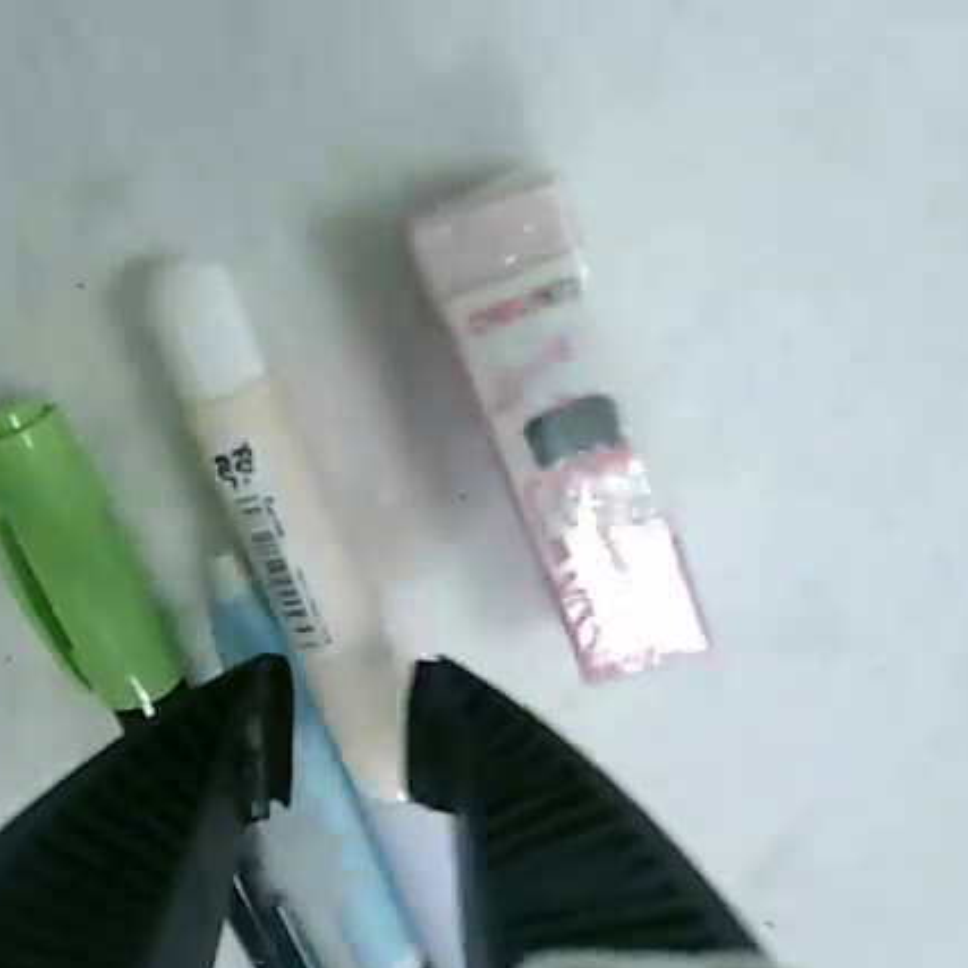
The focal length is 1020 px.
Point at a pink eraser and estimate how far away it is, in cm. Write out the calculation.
Pixel: (567, 429)
Opposite edges: (476, 192), (648, 665)
Apparent span = √((648 − 476)² + (665 − 192)²) = 503 px
Actual span ≈ 6.3 cm
Distance from the camera = focal length × actual span ÷ apparent span = 1020 × 6.3 ÷ 503 = 12.8 cm
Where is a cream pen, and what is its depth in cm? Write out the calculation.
Pixel: (245, 506)
Opposite edges: (242, 551), (329, 512)
Apparent span = √((329 − 242)² + (551 − 512)²) = 95 px
Actual span ≈ 1.3 cm
Distance from the camera = focal length × actual span ÷ apparent span = 1020 × 1.3 ÷ 95 = 14.0 cm
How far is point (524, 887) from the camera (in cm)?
9.1
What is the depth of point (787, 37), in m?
0.114
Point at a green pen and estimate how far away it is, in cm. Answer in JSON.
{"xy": [64, 554], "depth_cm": 13.8}
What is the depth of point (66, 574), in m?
0.139
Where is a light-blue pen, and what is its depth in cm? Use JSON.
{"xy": [361, 878], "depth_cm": 16.0}
